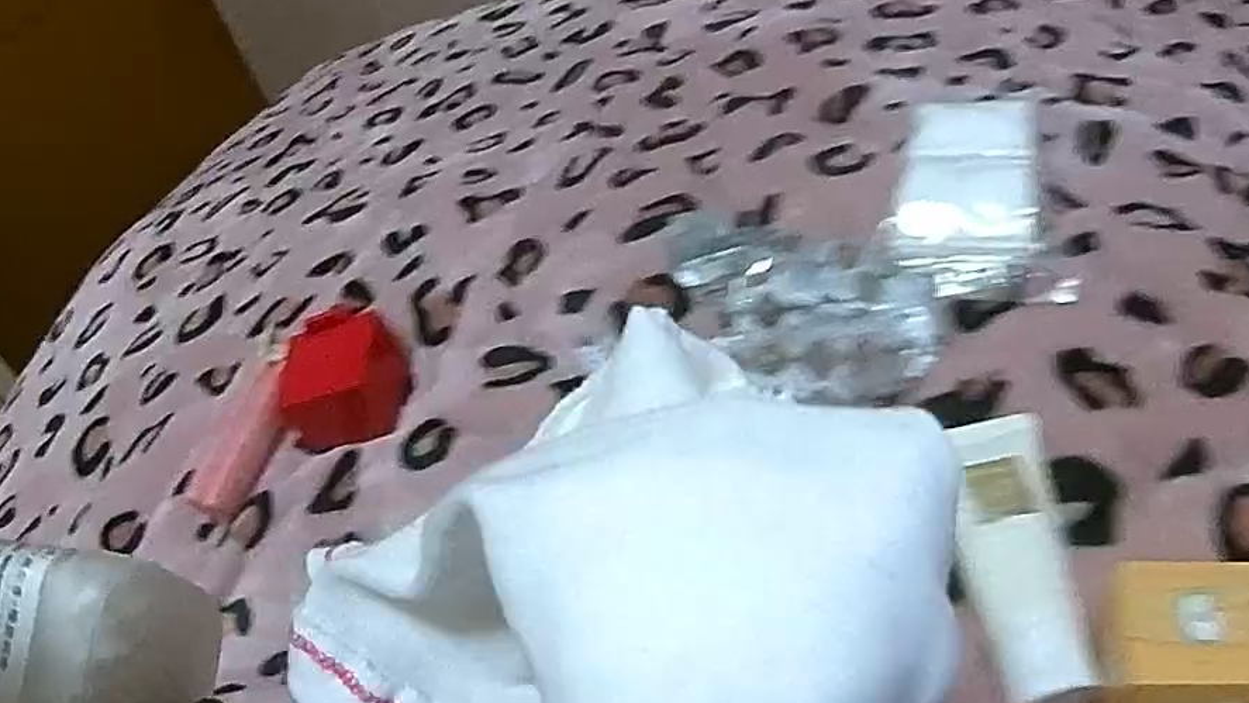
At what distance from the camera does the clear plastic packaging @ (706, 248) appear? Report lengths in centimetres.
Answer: About 32.0 centimeters.
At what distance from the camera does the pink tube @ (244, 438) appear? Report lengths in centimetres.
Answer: About 37.2 centimeters.
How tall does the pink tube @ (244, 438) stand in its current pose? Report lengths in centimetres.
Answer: About 1.8 centimeters.
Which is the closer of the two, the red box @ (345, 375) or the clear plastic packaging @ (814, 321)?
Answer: The clear plastic packaging.
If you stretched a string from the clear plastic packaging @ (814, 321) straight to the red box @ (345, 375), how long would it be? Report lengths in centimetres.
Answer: About 20.7 centimeters.
